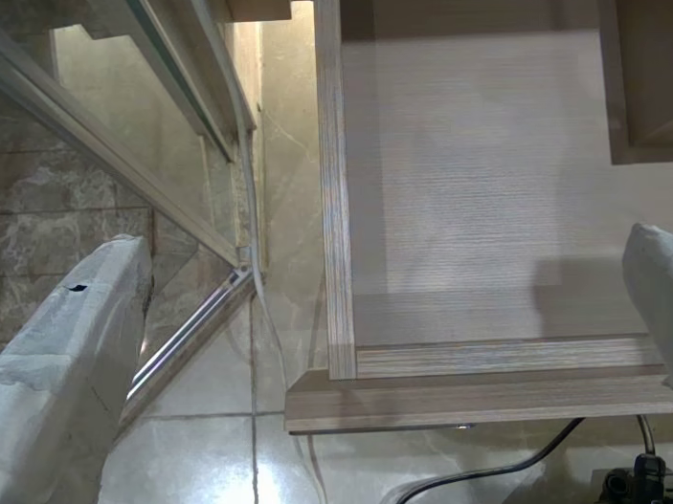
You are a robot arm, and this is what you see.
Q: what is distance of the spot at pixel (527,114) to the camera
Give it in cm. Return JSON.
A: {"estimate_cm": 55.4}
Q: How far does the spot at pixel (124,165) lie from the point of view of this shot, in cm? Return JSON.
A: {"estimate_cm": 36.8}
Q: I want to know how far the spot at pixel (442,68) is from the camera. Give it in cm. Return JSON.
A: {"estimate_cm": 56.1}
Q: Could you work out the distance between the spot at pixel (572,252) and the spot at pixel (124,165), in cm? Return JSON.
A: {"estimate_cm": 37.2}
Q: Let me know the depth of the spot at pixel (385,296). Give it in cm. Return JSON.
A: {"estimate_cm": 52.9}
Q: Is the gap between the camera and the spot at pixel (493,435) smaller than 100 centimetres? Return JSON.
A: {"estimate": true}
